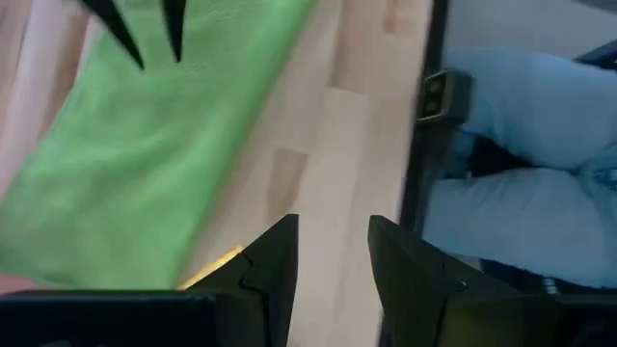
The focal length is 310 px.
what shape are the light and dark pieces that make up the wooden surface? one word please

rectangular

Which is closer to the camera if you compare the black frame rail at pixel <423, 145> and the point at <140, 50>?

Going with the point at <140, 50>.

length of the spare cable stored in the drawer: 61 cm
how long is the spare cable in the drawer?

61 cm

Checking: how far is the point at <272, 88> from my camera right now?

Approximately 30.3 cm.

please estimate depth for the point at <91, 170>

Looks like 27.1 cm.

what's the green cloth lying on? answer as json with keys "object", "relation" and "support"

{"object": "green cloth", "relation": "on", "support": "wooden table"}

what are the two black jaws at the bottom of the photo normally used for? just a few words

gripping and picking things up

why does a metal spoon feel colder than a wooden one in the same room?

metal conducts heat away from your hand faster than wood does.

